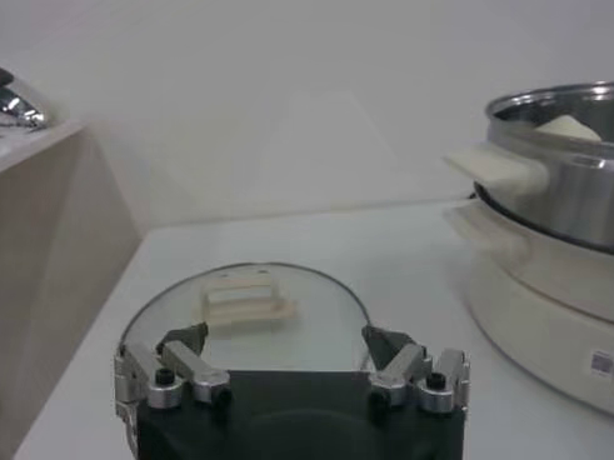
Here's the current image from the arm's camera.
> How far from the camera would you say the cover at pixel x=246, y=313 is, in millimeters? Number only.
447
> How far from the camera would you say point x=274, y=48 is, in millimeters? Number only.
627
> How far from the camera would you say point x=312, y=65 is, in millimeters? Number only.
643
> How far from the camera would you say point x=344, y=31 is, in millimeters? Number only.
623
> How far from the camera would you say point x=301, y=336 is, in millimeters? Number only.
456
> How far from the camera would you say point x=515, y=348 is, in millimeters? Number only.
393
